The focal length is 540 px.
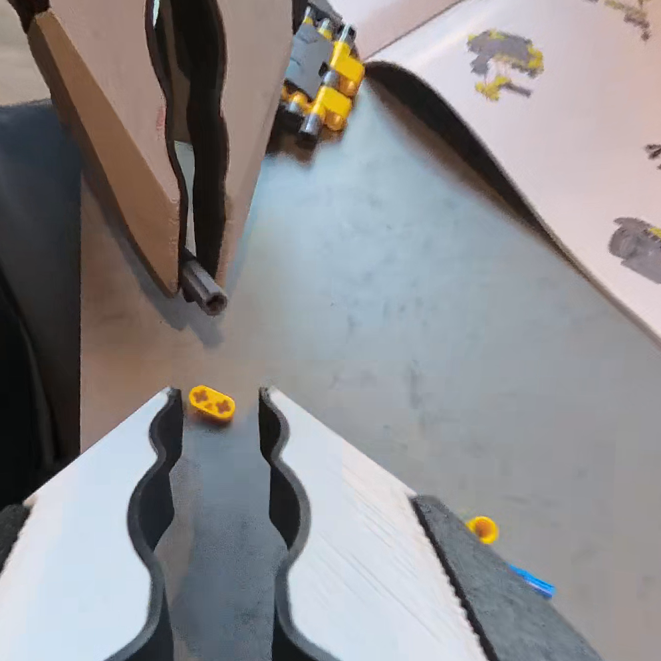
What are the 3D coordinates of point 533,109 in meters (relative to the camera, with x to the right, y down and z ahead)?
(0.066, -0.071, 0.226)

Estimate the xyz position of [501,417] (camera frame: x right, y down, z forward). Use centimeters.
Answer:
(5.2, 3.0, 18.0)

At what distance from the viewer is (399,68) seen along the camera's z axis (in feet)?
0.75

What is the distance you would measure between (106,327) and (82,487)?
0.10 metres

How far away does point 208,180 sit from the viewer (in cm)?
14.7

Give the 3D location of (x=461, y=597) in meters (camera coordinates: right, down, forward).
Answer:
(0.019, 0.039, 0.075)

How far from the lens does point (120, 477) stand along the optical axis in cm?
9.1

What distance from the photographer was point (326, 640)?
0.06 m

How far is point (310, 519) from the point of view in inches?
3.45

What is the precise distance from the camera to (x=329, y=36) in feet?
0.75

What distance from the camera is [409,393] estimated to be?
0.18 metres

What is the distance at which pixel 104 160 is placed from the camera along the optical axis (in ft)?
0.42

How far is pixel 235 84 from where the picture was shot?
0.469 ft
